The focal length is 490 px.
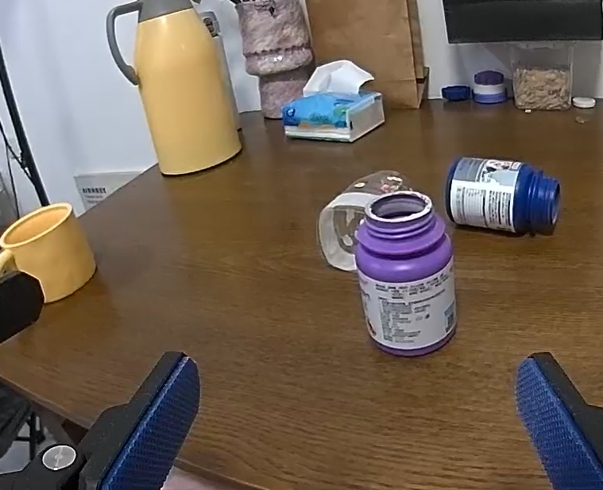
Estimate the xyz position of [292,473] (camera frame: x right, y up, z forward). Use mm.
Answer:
(-8, -130, 257)

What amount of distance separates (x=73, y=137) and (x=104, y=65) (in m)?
0.315

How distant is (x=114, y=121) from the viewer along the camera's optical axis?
129.4 centimetres

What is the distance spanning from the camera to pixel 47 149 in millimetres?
1512

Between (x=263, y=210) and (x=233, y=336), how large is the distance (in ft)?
0.716

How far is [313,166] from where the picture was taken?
663mm

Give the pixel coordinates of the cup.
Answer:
[346,223]

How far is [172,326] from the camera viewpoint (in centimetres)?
40.4

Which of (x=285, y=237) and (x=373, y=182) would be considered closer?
(x=373, y=182)

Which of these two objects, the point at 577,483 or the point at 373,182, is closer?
the point at 577,483

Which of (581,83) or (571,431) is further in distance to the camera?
(581,83)

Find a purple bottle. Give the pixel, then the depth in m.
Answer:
(406,275), 0.283 m

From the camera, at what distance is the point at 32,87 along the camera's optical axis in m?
1.394

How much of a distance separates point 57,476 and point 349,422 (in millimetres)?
229

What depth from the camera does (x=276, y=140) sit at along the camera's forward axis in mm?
803

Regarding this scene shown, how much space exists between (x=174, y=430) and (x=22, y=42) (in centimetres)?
165.7

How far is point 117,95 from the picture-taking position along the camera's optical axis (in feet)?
4.073

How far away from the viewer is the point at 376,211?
299 mm

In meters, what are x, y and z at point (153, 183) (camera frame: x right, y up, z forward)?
(-0.234, 0.095, 0.744)
